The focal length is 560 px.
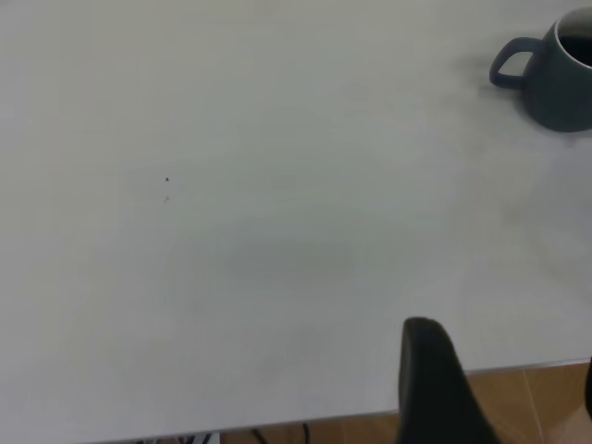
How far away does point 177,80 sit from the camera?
596mm

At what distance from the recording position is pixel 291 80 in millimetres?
590

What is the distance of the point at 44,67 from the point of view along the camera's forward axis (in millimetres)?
608

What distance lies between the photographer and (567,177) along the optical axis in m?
0.531

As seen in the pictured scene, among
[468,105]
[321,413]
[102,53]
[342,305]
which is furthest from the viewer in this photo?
[102,53]

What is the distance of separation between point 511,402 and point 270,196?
3.206 ft

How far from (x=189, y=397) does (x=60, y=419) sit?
4.01 inches

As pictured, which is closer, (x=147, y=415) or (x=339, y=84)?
(x=147, y=415)

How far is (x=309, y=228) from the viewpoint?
517mm

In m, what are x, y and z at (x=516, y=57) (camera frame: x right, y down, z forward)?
(0.222, -0.178, 0.594)

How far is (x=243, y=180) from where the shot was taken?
1.774 feet

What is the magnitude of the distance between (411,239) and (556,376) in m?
0.966

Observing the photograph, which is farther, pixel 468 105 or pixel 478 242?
pixel 468 105

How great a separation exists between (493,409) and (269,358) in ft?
3.153

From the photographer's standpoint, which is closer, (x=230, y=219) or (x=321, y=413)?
(x=321, y=413)

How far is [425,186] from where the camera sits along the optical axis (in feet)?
1.742

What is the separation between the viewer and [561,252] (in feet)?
1.635

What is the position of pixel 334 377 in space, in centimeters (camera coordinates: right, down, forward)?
(2.6, 12.1, 45.9)

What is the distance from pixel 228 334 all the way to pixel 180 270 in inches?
2.92

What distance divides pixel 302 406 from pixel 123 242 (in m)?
0.217

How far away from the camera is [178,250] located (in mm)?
511

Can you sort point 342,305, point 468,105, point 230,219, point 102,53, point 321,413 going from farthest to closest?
point 102,53
point 468,105
point 230,219
point 342,305
point 321,413

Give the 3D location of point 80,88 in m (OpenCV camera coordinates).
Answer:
(-0.230, -0.146, 0.594)
